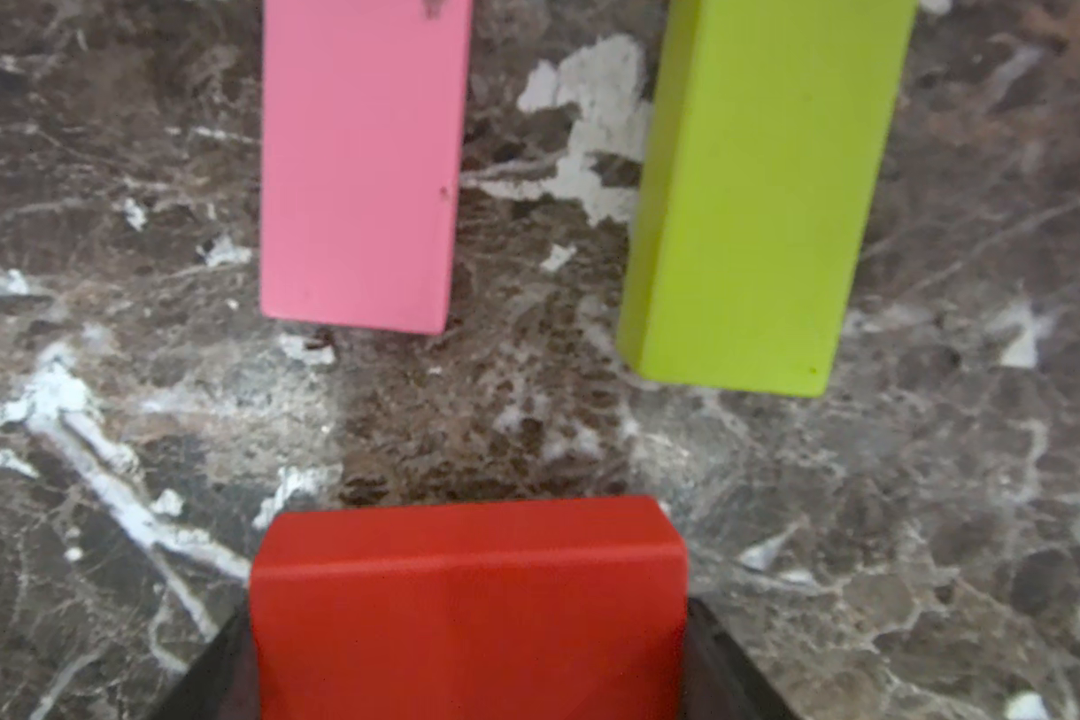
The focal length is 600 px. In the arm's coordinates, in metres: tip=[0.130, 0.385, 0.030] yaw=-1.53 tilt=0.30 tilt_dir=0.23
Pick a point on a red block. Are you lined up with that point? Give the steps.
Red block: at (471, 626)
Where the gripper would land: (472, 634)
Offset right in the image: about 0.000 m
Offset up in the image: about 0.008 m
Image right, in the arm's axes = (cos(yaw), sin(yaw)) = (cos(-1.53), sin(-1.53)) = (0.041, -0.999)
Image up, in the arm's axes = (-sin(yaw), cos(yaw)) = (0.999, 0.041)
Move = offset right * image right + offset up * image up = 0.000 * (0.041, -0.999) + 0.008 * (0.999, 0.041) = (0.008, 0.000) m
New position = tip + move = (0.130, 0.385) + (0.008, 0.000) = (0.138, 0.385) m
Distance to move = sqrt(0.008^2 + 0.000^2) = 0.008 m
Lined up (within 0.02 m)? 0.008 < 0.02, so yes
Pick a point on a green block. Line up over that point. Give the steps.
Green block: at (790, 10)
Where the gripper would land: (472, 634)
Offset right in the image: about 0.043 m
Offset up in the image: about 0.088 m
Image right, in the arm's axes = (cos(yaw), sin(yaw)) = (cos(-1.53), sin(-1.53)) = (0.041, -0.999)
Image up, in the arm's axes = (-sin(yaw), cos(yaw)) = (0.999, 0.041)
Move = offset right * image right + offset up * image up = 0.043 * (0.041, -0.999) + 0.088 * (0.999, 0.041) = (0.090, -0.039) m
New position = tip + move = (0.130, 0.385) + (0.090, -0.039) = (0.220, 0.346) m
Distance to move = sqrt(0.090^2 + (-0.039)^2) = 0.098 m
Already lined up (within 0.02 m)? 0.098 >= 0.02, so no
